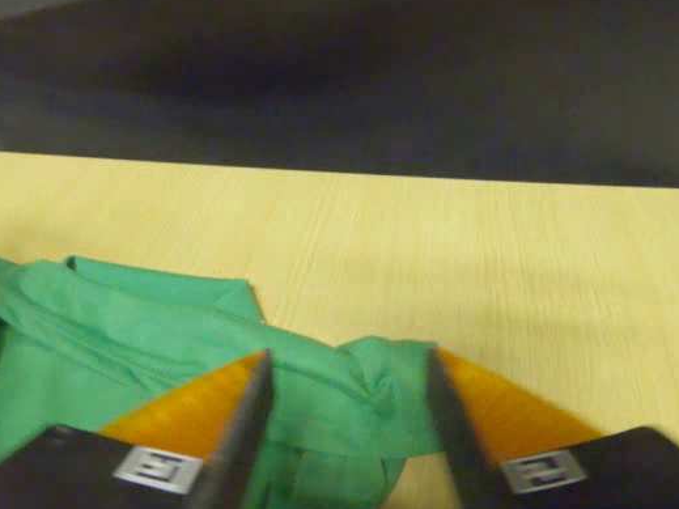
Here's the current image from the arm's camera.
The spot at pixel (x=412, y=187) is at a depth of 313 millimetres.
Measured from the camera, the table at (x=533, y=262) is 256 millimetres away.
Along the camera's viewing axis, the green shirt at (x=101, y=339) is 227 millimetres out.
